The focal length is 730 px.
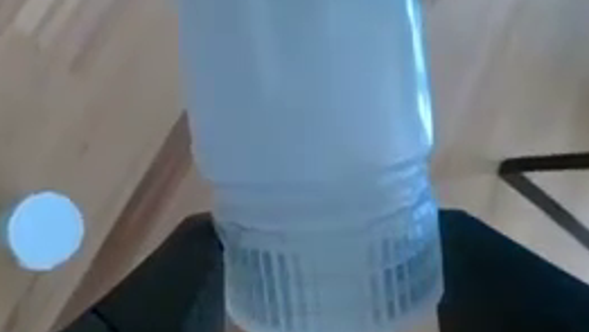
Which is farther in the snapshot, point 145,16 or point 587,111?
point 587,111

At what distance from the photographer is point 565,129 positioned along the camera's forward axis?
0.499 m

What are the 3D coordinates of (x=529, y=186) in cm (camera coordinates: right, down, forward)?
(15.0, 1.2, 47.6)

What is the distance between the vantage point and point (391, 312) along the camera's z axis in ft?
0.316

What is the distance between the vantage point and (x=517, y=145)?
1.558 feet

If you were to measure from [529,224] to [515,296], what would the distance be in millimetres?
416

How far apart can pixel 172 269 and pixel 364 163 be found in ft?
0.088

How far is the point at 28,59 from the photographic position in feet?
1.039

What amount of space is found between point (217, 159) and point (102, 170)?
0.815 ft

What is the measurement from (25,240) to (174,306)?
7.71 inches

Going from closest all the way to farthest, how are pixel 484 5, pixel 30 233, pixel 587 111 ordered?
pixel 30 233 → pixel 484 5 → pixel 587 111

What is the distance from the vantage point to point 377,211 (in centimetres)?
9.3

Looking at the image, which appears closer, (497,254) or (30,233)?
(497,254)

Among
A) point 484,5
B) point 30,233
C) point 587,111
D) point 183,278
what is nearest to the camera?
point 183,278

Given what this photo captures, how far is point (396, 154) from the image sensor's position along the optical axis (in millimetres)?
93

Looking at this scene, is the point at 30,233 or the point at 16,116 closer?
the point at 30,233

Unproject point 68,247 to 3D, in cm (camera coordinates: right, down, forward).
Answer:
(-8.2, 2.9, 26.4)

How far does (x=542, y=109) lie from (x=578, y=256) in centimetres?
10.1

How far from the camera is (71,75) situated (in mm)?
327

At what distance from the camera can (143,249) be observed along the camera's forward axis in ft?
1.114

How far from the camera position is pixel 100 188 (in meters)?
0.331

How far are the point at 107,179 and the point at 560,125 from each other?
0.314 metres

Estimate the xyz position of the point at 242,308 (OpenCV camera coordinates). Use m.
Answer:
(-0.007, 0.019, 0.099)
